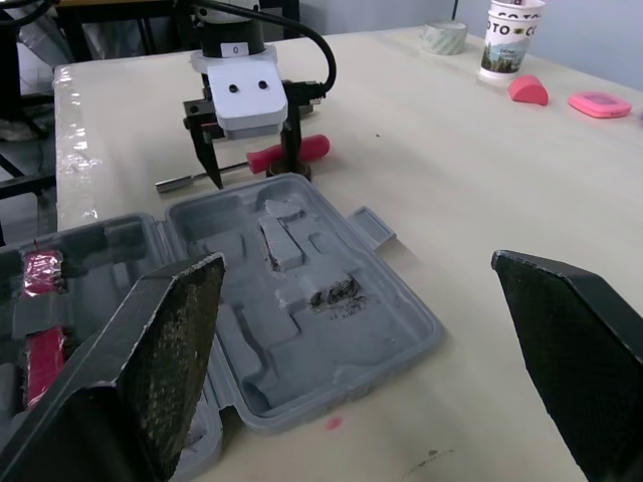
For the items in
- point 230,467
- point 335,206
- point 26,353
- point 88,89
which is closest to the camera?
point 230,467

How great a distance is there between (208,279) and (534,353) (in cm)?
7.3

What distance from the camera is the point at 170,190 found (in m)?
0.363

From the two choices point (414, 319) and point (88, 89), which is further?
point (88, 89)

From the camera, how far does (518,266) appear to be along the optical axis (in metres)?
0.090

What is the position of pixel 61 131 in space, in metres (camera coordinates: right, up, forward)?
(-0.306, 0.130, 0.471)

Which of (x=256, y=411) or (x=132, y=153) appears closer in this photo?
(x=256, y=411)

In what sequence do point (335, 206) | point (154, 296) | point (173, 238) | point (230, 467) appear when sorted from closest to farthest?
point (154, 296)
point (230, 467)
point (173, 238)
point (335, 206)

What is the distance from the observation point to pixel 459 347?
0.229 m

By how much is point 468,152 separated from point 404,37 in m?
0.465

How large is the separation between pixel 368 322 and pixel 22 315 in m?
0.203

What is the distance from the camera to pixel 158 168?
394 mm

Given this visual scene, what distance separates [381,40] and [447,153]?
1.485ft

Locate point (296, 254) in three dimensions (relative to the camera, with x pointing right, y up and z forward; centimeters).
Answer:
(-1.6, -1.0, 27.6)

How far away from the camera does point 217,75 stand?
262 millimetres

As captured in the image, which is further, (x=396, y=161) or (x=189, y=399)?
(x=396, y=161)

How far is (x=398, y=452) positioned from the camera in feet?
0.617

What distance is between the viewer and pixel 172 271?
0.077 metres

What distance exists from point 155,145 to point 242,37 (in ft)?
0.660

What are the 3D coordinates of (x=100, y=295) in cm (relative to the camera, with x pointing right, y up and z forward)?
(-14.2, -3.6, 25.7)

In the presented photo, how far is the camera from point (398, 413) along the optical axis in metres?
0.202

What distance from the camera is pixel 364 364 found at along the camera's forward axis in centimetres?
22.0

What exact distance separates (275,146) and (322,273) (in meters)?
0.170
